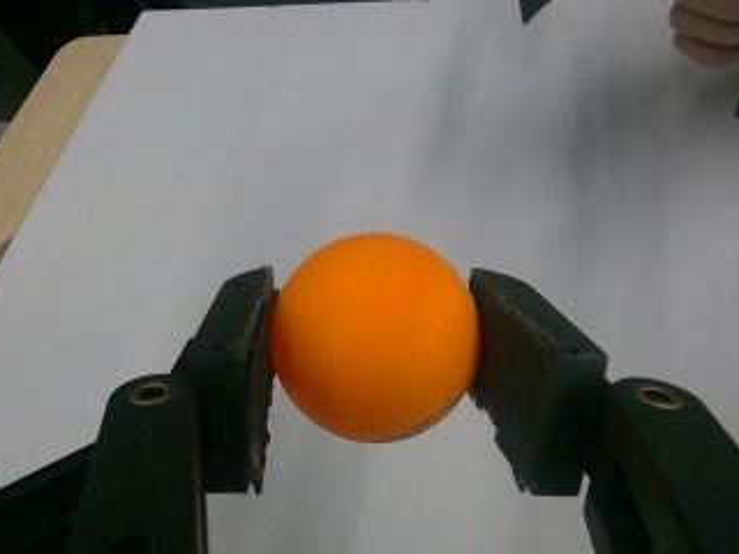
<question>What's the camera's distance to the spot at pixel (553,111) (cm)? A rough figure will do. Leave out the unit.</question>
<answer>32</answer>
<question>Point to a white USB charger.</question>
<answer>No white USB charger visible.</answer>
